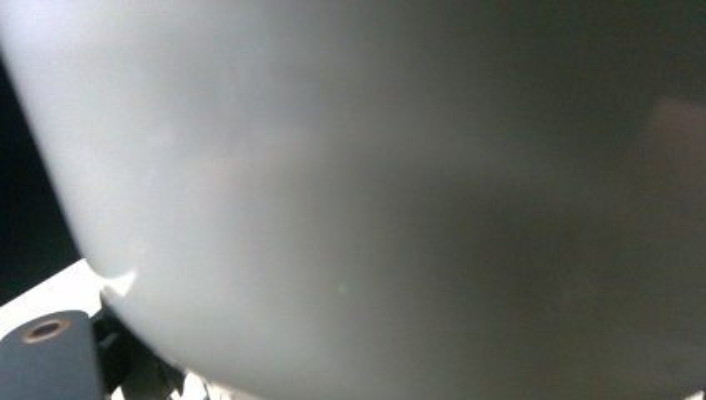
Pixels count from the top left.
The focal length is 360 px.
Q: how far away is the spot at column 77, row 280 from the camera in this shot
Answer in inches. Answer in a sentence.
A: The distance from the camera to the spot at column 77, row 280 is 16.2 inches.
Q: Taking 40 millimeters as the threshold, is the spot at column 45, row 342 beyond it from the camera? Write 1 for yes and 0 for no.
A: 1
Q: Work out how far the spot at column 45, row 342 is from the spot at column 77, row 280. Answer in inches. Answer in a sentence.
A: The actual distance between the spot at column 45, row 342 and the spot at column 77, row 280 is close to 17.3 inches.
